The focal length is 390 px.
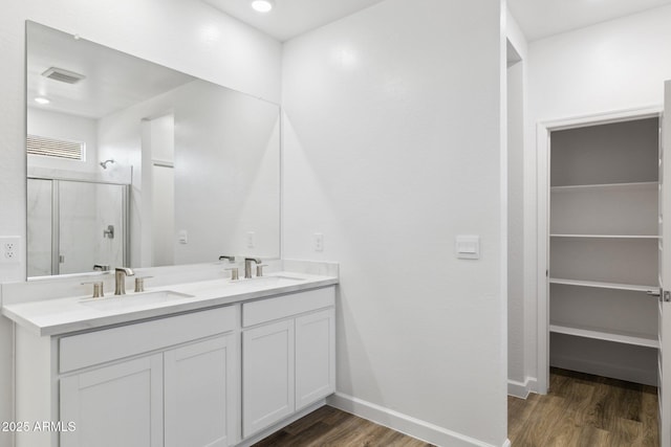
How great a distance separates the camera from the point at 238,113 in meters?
2.71

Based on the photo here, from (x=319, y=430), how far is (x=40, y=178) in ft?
6.64

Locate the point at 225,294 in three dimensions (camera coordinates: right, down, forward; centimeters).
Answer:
(-55, 36, 197)

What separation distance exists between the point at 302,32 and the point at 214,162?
3.83ft

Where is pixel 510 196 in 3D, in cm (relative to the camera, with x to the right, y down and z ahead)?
(129, -20, 290)

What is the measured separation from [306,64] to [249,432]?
94.9 inches

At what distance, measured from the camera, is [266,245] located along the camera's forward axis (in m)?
2.87

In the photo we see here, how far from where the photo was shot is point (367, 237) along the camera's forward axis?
2541 mm

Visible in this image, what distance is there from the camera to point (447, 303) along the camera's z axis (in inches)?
86.8

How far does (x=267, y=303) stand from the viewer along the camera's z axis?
7.11ft

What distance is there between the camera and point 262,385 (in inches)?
83.7

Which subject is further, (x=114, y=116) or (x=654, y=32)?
(x=654, y=32)

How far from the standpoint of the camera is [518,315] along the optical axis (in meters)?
2.87

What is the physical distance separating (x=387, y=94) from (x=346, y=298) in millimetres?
1349

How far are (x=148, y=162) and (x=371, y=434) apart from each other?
207cm

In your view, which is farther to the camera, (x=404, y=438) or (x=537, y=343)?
(x=537, y=343)

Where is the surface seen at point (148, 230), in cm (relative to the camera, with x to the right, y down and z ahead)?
(-107, 4, 224)

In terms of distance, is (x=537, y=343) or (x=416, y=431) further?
(x=537, y=343)

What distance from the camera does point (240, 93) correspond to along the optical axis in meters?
2.71

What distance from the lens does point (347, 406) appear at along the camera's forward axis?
8.57 ft

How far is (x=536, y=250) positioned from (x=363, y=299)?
4.66 feet
